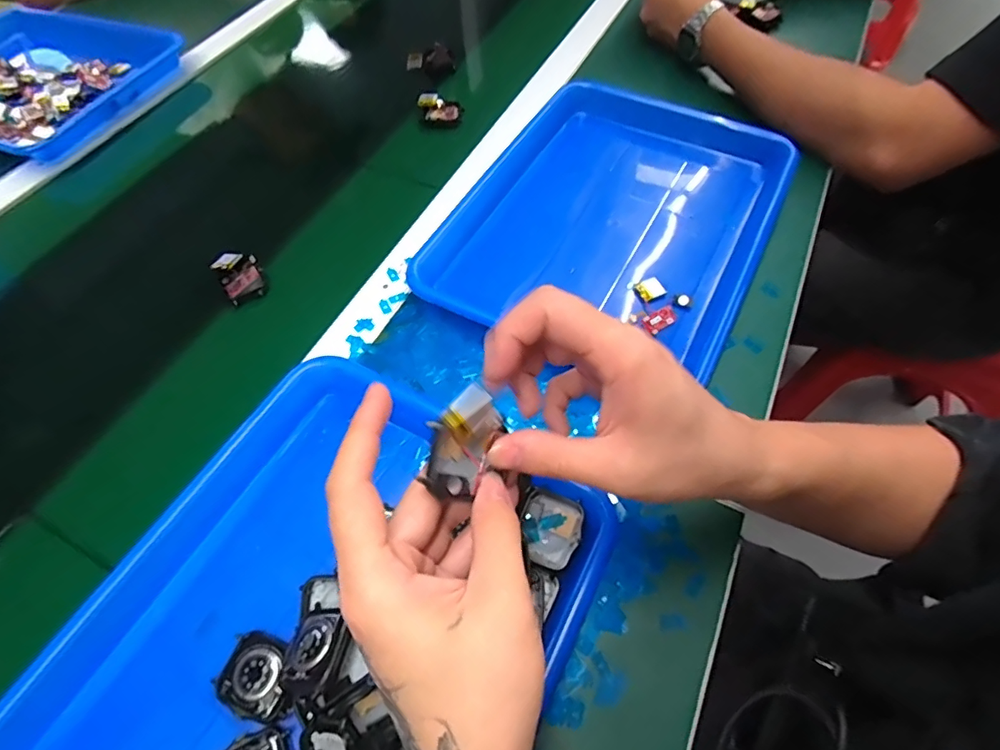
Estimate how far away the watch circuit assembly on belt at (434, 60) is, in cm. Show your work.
Opposite edges: (406, 64), (455, 64)
Actual size: about 6.1 cm
Size in pixels = 455 - 406 = 49 px
Focal length: about 510 px
Distance = focal length * actual size / size in pixels = 510 * 6.1 / 49 = 63.5 cm
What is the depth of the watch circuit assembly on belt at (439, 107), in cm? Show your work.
Opposite edges: (418, 108), (462, 108)
Actual size: about 4.9 cm
Size in pixels = 462 - 418 = 44 px
Distance = focal length * actual size / size in pixels = 510 * 4.9 / 44 = 56.8 cm
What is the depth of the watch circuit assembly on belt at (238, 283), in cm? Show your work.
Opposite edges: (226, 252), (254, 298)
Actual size: about 4.7 cm
Size in pixels = sqrt((254 - 226)^2 + (298 - 252)^2) = 54 px
Distance = focal length * actual size / size in pixels = 510 * 4.7 / 54 = 44.4 cm
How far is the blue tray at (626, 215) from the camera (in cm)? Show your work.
Opposite edges: (429, 237), (735, 320)
Actual size: about 29.3 cm
Size in pixels = sqrt((735 - 429)^2 + (320 - 237)^2) = 317 px
Distance = focal length * actual size / size in pixels = 510 * 29.3 / 317 = 47.1 cm
